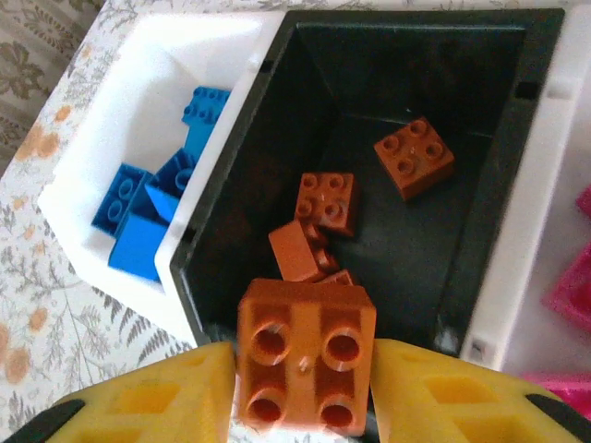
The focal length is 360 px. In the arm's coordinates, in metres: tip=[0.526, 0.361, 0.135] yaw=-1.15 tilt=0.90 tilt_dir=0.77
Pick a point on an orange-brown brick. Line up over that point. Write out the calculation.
Orange-brown brick: pixel (307, 351)
Spot straight below the gripper: (302, 358)
Gap right in the image ~ 0.006 m
Gap up in the image ~ 0.001 m
Image right, in the arm's axes = (cos(yaw), sin(yaw)) = (cos(-1.15), sin(-1.15)) = (0.408, -0.913)
Image up, in the arm's axes = (-sin(yaw), cos(yaw)) = (0.913, 0.408)
Move = gap right * image right + gap up * image up = 0.006 * (0.408, -0.913) + 0.001 * (0.913, 0.408) = (0.003, -0.005) m
New position = tip + move = (0.526, 0.361) + (0.003, -0.005) = (0.529, 0.356) m
Distance to move = sqrt(0.003**2 + (-0.005)**2) = 0.006 m
Lined up to begin with (within 0.02 m)? 0.006 < 0.02, so yes
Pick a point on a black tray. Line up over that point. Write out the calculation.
Black tray: pixel (416, 55)
Spot straight below the gripper: (302, 358)
Gap right in the image ~ 0.041 m
Gap up in the image ~ 0.128 m
Image right, in the arm's axes = (cos(yaw), sin(yaw)) = (cos(-1.15), sin(-1.15)) = (0.408, -0.913)
Image up, in the arm's axes = (-sin(yaw), cos(yaw)) = (0.913, 0.408)
Move = gap right * image right + gap up * image up = 0.041 * (0.408, -0.913) + 0.128 * (0.913, 0.408) = (0.134, 0.015) m
New position = tip + move = (0.526, 0.361) + (0.134, 0.015) = (0.660, 0.376) m
Distance to move = sqrt(0.134**2 + 0.015**2) = 0.135 m
Lined up to begin with (within 0.02 m)? 0.135 >= 0.02, so no
